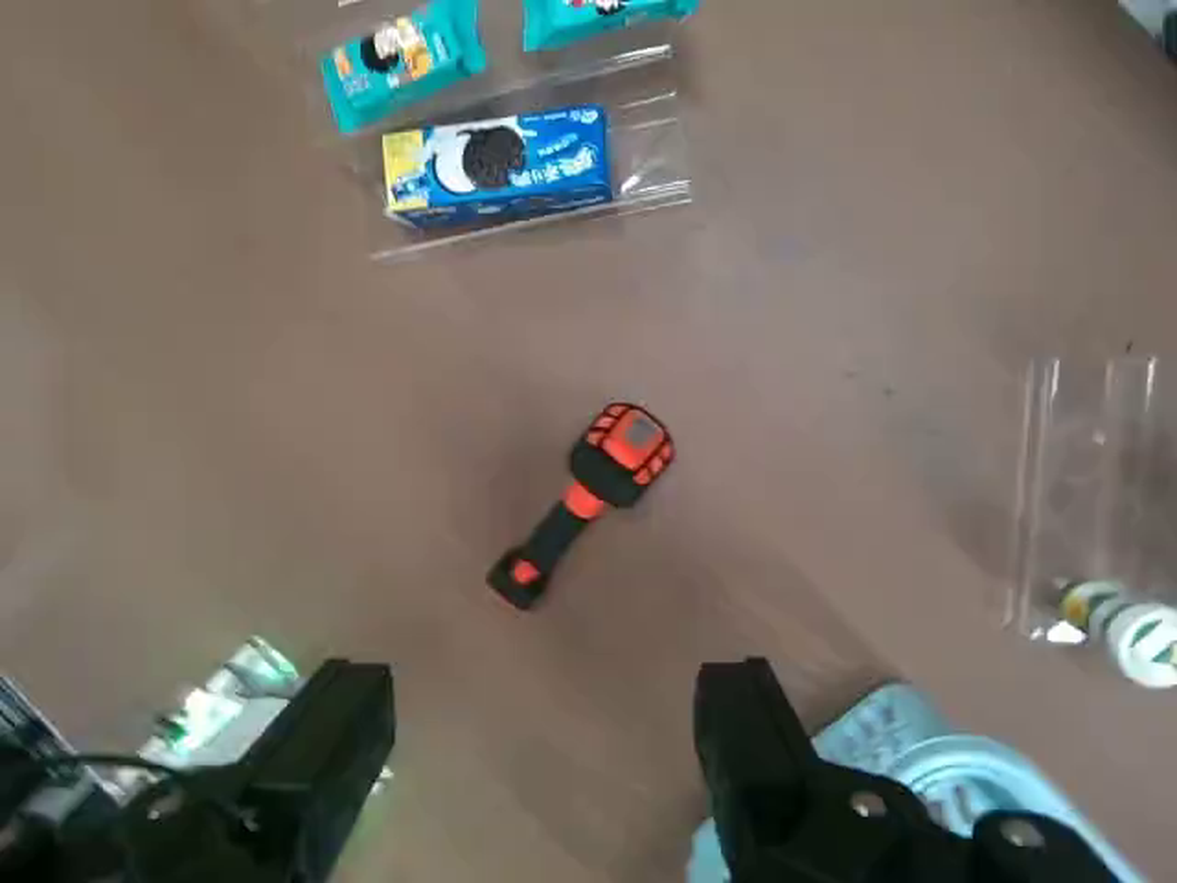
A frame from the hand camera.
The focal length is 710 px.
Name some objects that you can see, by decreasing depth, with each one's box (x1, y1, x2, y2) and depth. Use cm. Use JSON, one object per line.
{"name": "light blue plastic object", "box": [688, 684, 1144, 883], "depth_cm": 60.3}
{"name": "clear plastic tray", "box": [235, 0, 693, 261], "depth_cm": 60.2}
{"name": "clear plastic tray", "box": [1002, 357, 1177, 644], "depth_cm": 58.5}
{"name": "red black toy drill", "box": [487, 403, 675, 611], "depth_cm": 56.8}
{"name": "blue Oreo cookie box", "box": [383, 105, 612, 228], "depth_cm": 54.4}
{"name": "teal snack packet", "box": [320, 0, 486, 134], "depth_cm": 50.6}

